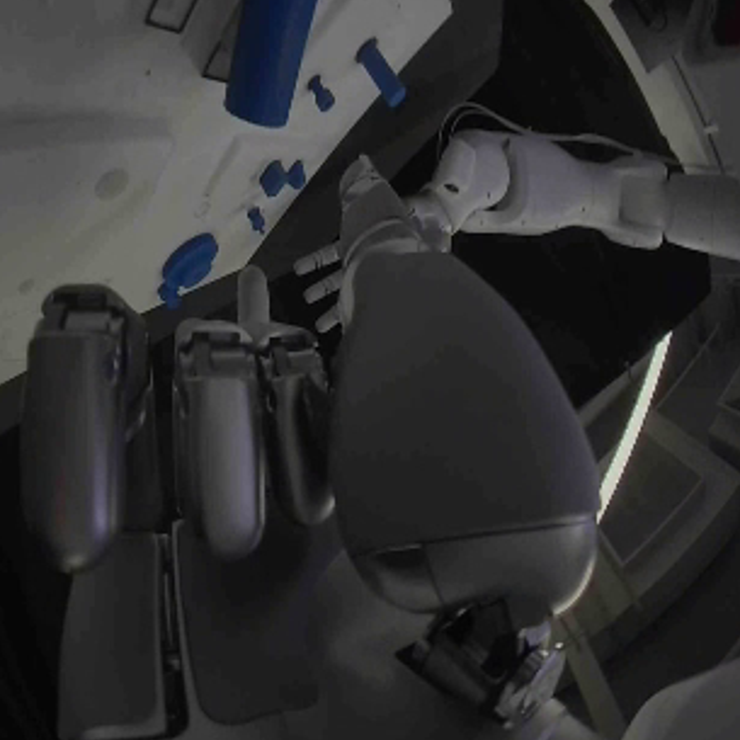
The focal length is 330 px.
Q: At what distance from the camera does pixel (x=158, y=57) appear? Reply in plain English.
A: Depth: 3.8 inches.
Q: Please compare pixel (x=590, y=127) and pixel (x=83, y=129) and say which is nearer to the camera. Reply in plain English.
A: Pixel (x=83, y=129).
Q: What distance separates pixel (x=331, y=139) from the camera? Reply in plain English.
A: 12.1 inches, roughly.
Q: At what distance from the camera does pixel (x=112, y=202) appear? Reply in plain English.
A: Somewhere near 5.2 inches.
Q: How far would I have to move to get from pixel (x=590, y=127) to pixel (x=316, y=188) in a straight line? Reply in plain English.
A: Approximately 47.4 inches.
